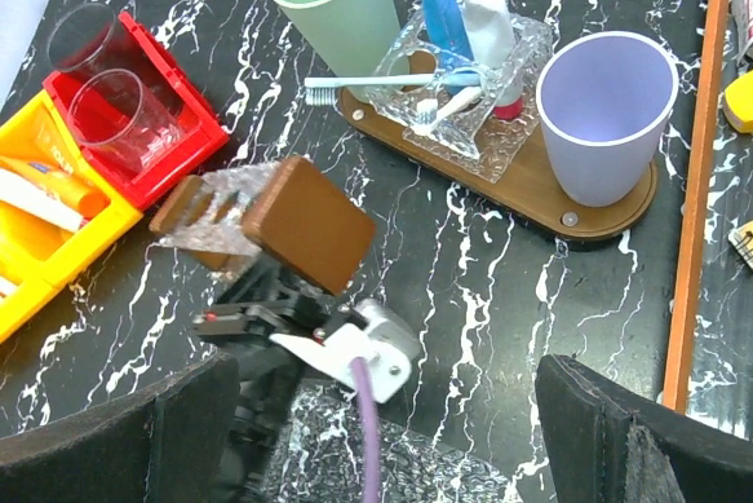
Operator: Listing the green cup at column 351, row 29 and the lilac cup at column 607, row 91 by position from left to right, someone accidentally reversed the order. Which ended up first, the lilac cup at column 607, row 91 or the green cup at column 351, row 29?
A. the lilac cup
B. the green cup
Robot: A
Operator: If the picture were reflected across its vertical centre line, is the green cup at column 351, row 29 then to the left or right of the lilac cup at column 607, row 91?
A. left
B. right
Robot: B
